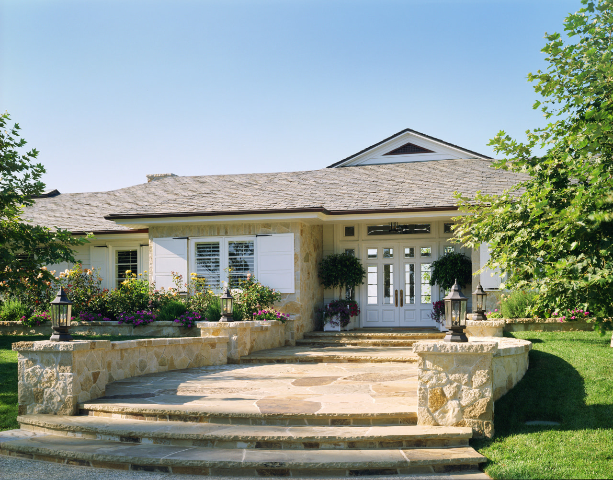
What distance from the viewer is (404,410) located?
5.28 meters

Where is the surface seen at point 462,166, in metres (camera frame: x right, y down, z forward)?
(4.71, -2.21, 15.48)

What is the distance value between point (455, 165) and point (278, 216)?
6752 millimetres

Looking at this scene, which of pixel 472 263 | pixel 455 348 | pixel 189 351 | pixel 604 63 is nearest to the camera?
pixel 604 63

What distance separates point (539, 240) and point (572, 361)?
3889 millimetres

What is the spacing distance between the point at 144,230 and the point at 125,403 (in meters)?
8.64

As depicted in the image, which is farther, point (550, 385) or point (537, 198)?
point (550, 385)

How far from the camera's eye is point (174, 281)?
41.9 feet

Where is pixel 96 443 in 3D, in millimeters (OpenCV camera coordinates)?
(-2074, 2005, 5062)

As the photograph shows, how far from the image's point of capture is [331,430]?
5.00m

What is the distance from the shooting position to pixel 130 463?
4547 mm

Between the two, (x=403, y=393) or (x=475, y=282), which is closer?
(x=403, y=393)

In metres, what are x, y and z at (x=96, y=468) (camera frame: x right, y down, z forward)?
(-1.88, 2.04, 4.60)

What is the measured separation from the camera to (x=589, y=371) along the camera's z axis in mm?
6500

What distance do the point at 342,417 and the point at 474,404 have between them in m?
1.32

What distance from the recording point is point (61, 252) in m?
9.63

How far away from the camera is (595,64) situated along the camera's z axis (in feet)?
13.9

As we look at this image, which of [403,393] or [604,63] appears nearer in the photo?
[604,63]

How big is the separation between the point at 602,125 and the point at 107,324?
37.3 ft

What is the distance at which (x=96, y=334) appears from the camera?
1227cm

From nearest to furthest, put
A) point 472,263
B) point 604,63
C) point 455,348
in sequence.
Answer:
point 604,63
point 455,348
point 472,263

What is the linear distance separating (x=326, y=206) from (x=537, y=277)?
28.6ft

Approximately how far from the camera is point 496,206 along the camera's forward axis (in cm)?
523
